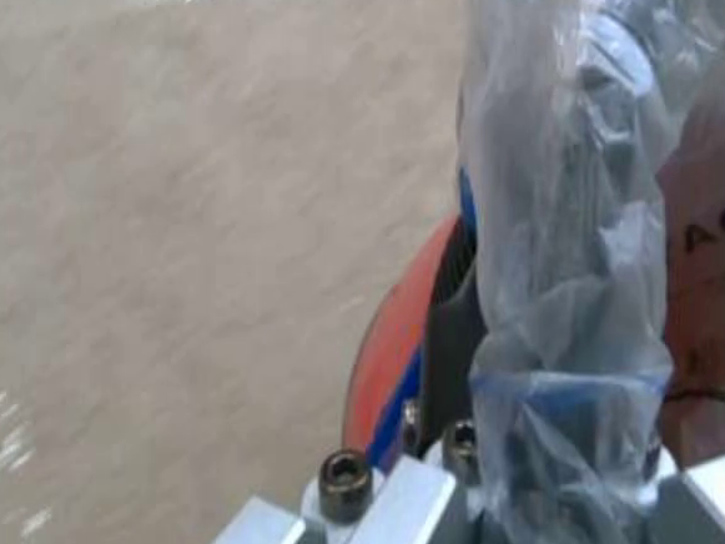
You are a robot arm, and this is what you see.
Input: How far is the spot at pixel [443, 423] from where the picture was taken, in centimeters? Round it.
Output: 12
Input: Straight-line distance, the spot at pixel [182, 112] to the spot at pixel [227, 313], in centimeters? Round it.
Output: 11
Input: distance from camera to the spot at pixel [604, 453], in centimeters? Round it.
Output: 9
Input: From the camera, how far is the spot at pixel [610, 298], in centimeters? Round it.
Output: 9
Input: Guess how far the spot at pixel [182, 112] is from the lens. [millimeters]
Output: 432
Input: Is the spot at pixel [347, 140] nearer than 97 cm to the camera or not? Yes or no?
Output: Yes.
